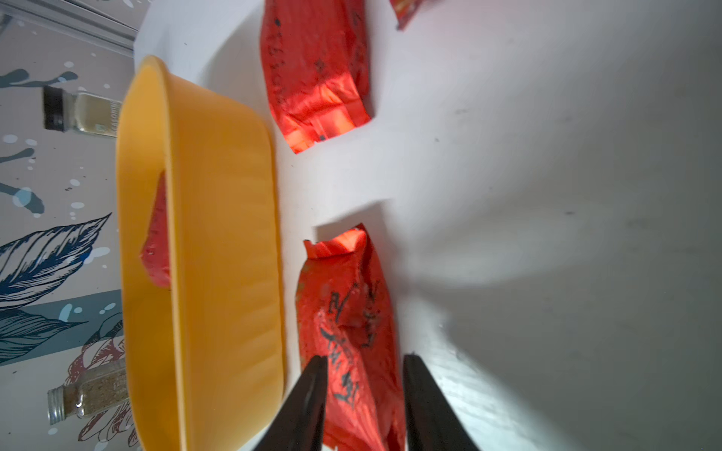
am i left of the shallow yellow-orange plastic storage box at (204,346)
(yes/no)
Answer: No
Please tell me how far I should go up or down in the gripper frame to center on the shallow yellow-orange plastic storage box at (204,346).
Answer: Down 2.0 cm
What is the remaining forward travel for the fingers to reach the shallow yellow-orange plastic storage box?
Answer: 2.4 cm
